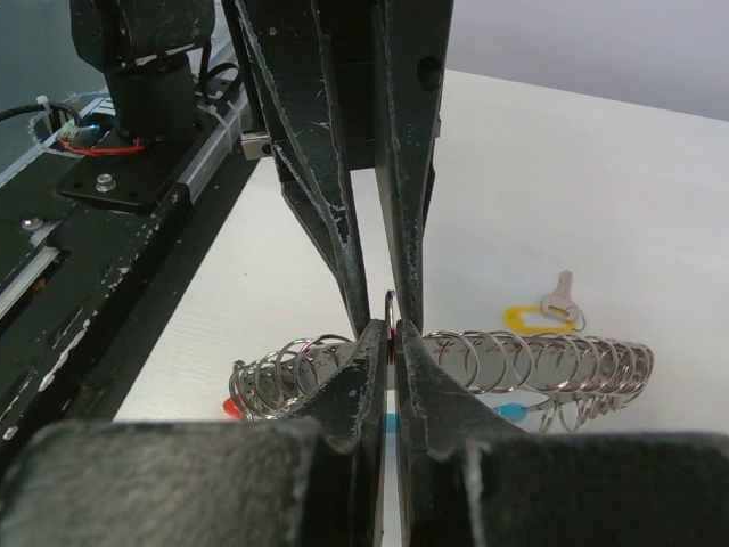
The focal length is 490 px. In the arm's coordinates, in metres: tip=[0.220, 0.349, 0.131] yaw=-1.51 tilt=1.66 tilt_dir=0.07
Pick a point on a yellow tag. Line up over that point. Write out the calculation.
Yellow tag: pixel (539, 316)
Where the gripper would land: (365, 489)
Error right in the image ≈ 0.113 m
Error up in the image ≈ 0.118 m
Image right, in the arm's axes = (cos(yaw), sin(yaw)) = (cos(-1.51), sin(-1.51)) = (0.061, -0.998)
Image up, in the arm's axes = (-sin(yaw), cos(yaw)) = (0.998, 0.061)
Move = error right · image right + error up · image up = 0.113 · (0.061, -0.998) + 0.118 · (0.998, 0.061) = (0.125, -0.106) m
Target = tip + move = (0.220, 0.349) + (0.125, -0.106) = (0.345, 0.243) m
Length of the move = √(0.125² + (-0.106)²) = 0.164 m
Lined up before moving (within 0.02 m)? 0.164 ≥ 0.02, so no
